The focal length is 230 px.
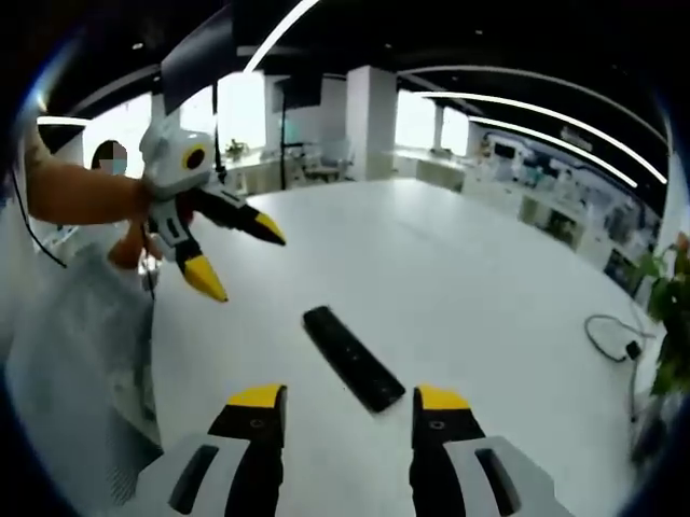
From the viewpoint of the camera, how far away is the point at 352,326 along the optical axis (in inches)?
11.41

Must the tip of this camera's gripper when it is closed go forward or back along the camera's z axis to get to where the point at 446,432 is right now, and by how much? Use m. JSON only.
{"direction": "back", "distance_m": 0.064}

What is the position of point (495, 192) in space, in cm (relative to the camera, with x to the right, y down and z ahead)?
(157.7, -85.7, 192.0)

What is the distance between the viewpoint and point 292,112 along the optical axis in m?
2.734

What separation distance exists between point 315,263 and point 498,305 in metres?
0.336

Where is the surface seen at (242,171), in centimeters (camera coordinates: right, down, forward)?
(-93.2, -91.7, 176.0)

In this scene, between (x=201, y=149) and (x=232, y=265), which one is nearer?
(x=201, y=149)

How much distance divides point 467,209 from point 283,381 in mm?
835

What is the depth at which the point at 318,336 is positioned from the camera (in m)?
0.263

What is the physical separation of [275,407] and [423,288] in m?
0.324

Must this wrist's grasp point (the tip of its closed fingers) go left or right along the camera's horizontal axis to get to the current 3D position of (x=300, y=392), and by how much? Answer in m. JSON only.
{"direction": "left", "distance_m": 0.058}

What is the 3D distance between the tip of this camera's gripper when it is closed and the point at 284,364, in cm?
14.4

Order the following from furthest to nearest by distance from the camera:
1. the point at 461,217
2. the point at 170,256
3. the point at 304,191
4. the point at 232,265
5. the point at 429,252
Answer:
the point at 304,191 → the point at 461,217 → the point at 429,252 → the point at 232,265 → the point at 170,256

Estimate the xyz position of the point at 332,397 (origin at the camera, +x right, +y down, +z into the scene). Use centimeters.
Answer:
(-1.3, 12.7, 20.9)

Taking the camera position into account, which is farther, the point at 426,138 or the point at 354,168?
the point at 426,138

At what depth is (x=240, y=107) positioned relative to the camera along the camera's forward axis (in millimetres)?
2339

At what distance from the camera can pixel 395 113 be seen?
307.6 centimetres

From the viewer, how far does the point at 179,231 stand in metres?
0.172

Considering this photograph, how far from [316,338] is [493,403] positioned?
0.756 ft

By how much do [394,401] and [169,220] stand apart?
283 millimetres

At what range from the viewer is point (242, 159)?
6.467 feet

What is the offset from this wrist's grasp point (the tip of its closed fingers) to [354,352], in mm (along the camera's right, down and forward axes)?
(-2, 32, 113)

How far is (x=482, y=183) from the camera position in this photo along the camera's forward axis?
200.5cm

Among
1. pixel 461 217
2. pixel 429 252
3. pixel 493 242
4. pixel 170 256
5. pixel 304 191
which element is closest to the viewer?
pixel 170 256

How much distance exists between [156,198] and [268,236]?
5.42 inches

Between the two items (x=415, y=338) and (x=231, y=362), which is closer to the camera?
(x=231, y=362)

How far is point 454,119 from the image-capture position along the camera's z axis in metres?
3.588
